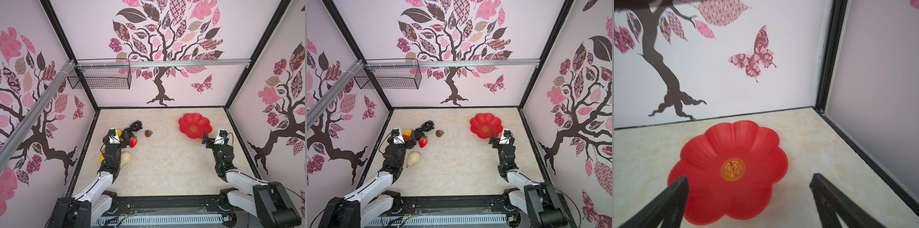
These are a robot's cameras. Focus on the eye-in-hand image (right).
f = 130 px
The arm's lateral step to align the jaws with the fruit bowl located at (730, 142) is 6.1 cm left.
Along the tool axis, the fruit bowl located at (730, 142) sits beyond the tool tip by 24.1 cm.
